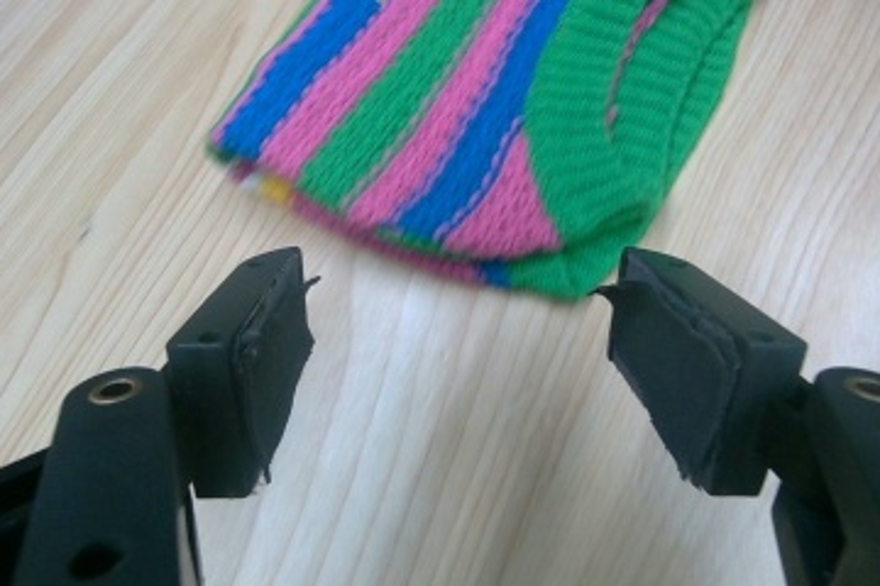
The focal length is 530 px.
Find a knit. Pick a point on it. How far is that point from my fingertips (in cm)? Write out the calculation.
Where the fingertips would meet: at (470, 302), depth ≈ 11.2 cm
Knit: at (470, 128), depth ≈ 15.6 cm
Forward = object depth - fingertip depth = 15.6 - 11.2 = 4.4 cm
Right of the fingertips ≈ 0.4 cm
Down from the fingertips ≈ -5.1 cm
Distance = sqrt(forward^2 + right^2 + down^2) = sqrt(4.4^2 + 0.4^2 + (-5.1)^2) = 6.7 cm
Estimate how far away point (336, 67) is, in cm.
17.1
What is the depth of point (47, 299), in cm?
18.6
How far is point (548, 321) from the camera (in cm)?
14.4
